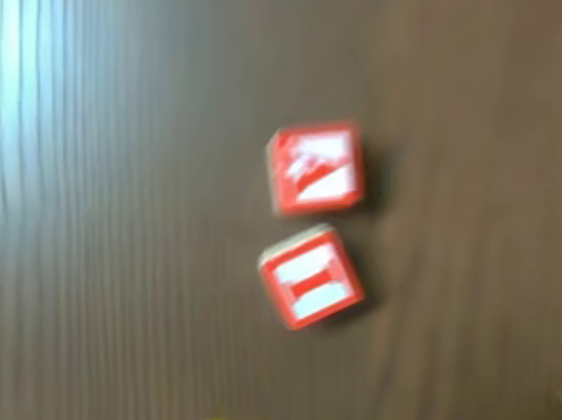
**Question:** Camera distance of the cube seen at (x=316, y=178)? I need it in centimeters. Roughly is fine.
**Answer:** The depth is 23 centimeters.

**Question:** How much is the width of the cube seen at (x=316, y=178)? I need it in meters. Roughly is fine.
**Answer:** Around 0.03 meters, I'd say.

